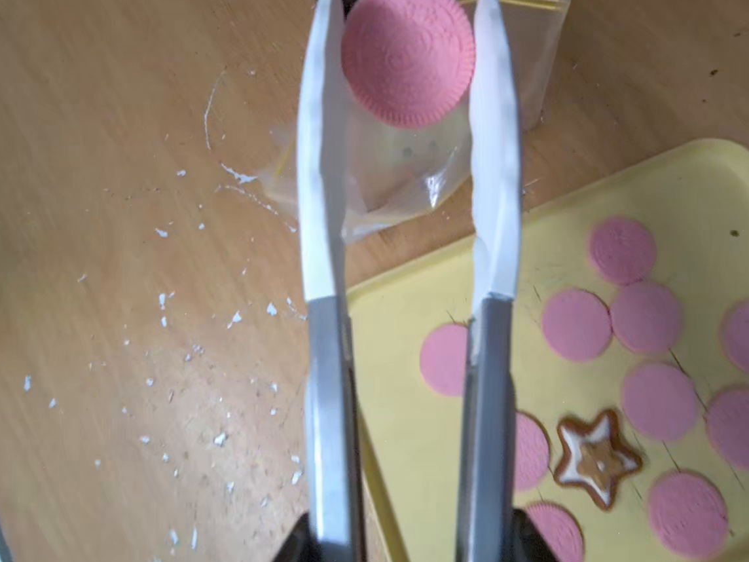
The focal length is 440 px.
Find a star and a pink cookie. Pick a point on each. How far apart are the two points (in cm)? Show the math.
Star: at (597, 460), depth: about 26.3 cm
Pink cookie: at (575, 321), depth: about 28.2 cm
Gap across the image: about 7.6 cm
Depth gap = 28.2 - 26.3 = 1.9 cm
Distance = sqrt(gap across the image^2 + depth gap^2) = sqrt(7.6^2 + 1.9^2) = 7.8 cm
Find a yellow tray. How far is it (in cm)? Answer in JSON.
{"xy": [736, 250], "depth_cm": 28.3}
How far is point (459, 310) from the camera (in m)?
0.29
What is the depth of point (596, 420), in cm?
26.8
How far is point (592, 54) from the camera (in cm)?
32.5
